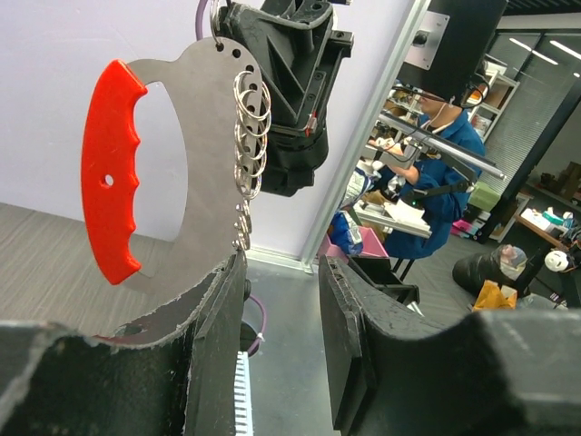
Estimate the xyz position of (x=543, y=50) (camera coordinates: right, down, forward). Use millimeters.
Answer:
(2895, -1946, 4049)

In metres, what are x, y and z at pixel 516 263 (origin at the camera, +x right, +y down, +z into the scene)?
(1.770, 0.345, 2.780)

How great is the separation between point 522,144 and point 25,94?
478.0 centimetres

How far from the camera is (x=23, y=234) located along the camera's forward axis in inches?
24.81

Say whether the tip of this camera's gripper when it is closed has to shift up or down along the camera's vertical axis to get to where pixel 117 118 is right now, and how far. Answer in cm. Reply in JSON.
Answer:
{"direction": "up", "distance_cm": 7.4}

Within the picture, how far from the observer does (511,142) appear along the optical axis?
4.229 meters

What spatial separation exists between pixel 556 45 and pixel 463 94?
4.432 m

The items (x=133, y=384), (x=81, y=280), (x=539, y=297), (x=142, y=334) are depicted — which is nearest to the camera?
(x=133, y=384)

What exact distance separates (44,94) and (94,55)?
0.390 feet

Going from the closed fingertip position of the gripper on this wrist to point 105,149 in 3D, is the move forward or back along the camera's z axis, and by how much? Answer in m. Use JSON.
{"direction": "forward", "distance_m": 0.050}

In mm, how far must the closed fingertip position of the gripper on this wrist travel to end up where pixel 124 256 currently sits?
118

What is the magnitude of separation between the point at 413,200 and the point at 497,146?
368.9cm

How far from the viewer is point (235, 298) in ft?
0.392

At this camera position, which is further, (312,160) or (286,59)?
(312,160)

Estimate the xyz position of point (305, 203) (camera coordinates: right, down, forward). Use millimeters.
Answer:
(33, -40, 839)

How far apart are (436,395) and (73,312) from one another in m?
0.599

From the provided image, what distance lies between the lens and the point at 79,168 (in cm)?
71.3

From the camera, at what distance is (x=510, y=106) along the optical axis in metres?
4.267

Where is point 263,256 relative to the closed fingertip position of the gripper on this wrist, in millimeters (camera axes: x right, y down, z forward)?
(-62, 69, 698)

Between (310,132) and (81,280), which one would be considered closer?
(310,132)

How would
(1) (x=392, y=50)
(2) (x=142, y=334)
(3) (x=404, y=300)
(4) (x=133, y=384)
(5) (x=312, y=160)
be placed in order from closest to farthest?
(4) (x=133, y=384) → (2) (x=142, y=334) → (5) (x=312, y=160) → (1) (x=392, y=50) → (3) (x=404, y=300)

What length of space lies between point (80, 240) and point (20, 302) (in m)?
0.186

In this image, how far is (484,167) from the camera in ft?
2.695

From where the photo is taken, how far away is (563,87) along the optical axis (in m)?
3.894

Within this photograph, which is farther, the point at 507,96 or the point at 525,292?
the point at 507,96

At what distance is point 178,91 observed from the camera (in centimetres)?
19.1

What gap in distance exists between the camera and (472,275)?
3059mm
